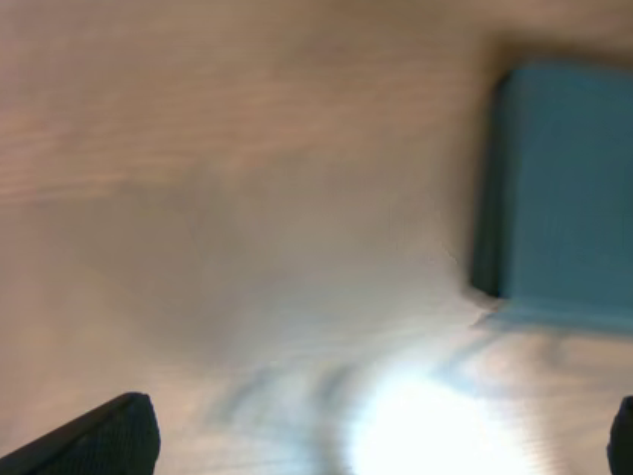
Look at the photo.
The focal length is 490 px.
Question: Is the surface at 293,418 out past 200 mm from the camera?
A: Yes
B: No
Answer: A

Question: From where the camera stands, is the surface at 513,158 or the surface at 488,378 closer?
A: the surface at 513,158
B: the surface at 488,378
Answer: A

Question: Q: distance between the surface at 383,459 and the surface at 488,11?
A: 210 mm
B: 107 mm
C: 412 mm
Answer: C

Question: What's the depth to the surface at 38,327?
A: 843 mm
B: 2814 mm
C: 1540 mm
D: 461 mm
Answer: D

Question: Depth to the surface at 383,459, please.
A: 726 mm
B: 1210 mm
C: 435 mm
D: 261 mm
Answer: C

Question: the depth at the surface at 219,143?
A: 221 mm
B: 109 mm
C: 446 mm
Answer: C

Question: I want to know how far the surface at 488,11 is from the camera.
A: 425 mm
B: 226 mm
Answer: A

